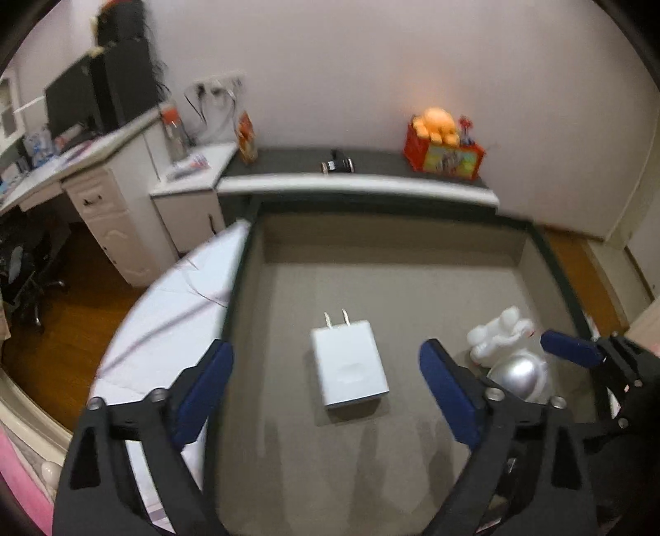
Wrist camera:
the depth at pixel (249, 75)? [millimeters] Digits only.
811
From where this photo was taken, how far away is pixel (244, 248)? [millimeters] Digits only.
173
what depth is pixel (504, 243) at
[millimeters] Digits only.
217
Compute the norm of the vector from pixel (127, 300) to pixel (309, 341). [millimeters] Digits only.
1267
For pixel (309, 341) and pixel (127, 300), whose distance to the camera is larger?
pixel (127, 300)
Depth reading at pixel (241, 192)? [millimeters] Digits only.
873
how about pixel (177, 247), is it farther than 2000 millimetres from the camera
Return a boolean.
False
